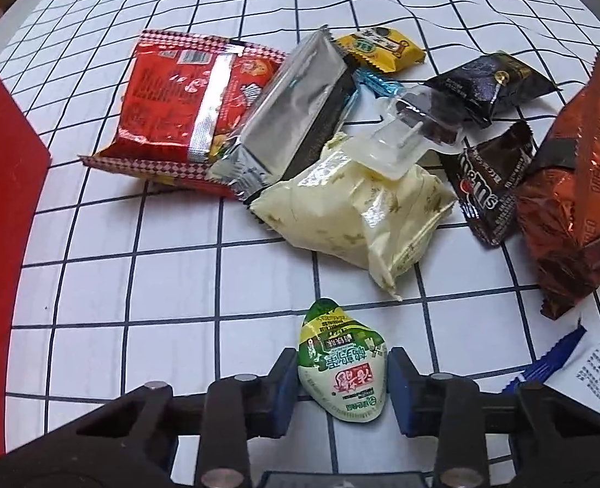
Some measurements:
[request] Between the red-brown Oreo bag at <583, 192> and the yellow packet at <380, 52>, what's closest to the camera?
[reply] the red-brown Oreo bag
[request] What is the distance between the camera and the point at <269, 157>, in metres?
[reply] 0.184 metres
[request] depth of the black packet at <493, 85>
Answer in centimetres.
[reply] 20.9 centimetres
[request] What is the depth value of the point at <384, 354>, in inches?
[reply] 5.7 inches
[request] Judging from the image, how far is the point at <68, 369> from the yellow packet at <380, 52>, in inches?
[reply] 10.1 inches
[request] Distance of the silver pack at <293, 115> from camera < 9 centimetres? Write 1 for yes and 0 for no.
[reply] 0
